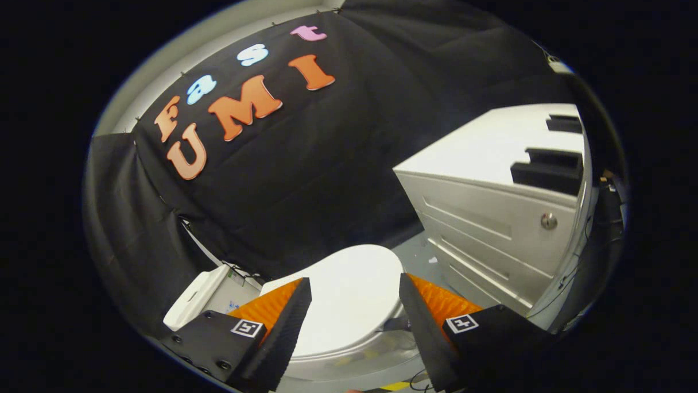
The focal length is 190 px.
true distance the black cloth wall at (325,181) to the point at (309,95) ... 45cm
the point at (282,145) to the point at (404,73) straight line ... 69cm
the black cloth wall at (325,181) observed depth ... 80cm
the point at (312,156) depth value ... 77cm
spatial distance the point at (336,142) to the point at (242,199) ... 53cm
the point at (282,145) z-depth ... 75cm
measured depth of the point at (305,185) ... 80cm
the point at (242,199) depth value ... 80cm
